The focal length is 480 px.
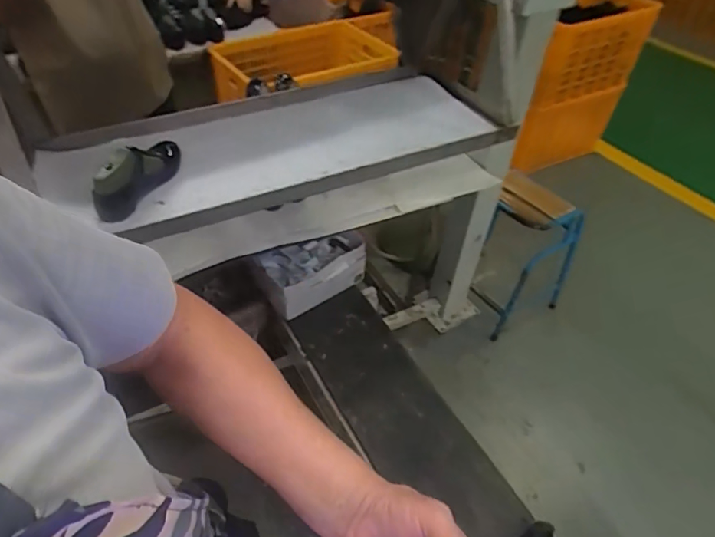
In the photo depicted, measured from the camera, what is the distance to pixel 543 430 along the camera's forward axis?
1.632 m

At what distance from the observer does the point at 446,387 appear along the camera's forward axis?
1632mm

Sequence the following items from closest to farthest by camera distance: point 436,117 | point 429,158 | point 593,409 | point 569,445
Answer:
point 429,158 → point 436,117 → point 569,445 → point 593,409

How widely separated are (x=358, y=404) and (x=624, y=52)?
2180 mm

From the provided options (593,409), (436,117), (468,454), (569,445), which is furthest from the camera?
(593,409)

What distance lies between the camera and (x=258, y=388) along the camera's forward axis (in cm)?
40.5

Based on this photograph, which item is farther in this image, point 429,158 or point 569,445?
point 569,445

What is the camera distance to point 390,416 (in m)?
1.265

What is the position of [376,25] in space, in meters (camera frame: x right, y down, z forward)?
(0.084, -1.120, 2.234)

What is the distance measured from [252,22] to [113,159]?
82.55 inches

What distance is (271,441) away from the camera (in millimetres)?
394

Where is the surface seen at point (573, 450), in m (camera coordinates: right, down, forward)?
(0.674, 0.572, 1.579)

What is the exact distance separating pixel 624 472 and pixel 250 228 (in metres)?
1.424

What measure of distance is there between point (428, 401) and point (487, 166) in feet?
2.150

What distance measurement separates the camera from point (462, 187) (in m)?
1.356

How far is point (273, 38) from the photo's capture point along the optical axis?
193.9 centimetres

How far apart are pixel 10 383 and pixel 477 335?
6.140 ft

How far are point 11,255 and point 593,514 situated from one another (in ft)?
5.529

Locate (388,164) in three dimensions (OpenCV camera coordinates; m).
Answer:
(0.049, -0.167, 0.779)

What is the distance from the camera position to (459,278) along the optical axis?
1.826 meters

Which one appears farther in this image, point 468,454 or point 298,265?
point 298,265

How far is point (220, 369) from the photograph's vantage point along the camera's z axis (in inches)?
15.67

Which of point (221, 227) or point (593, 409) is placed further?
point (593, 409)
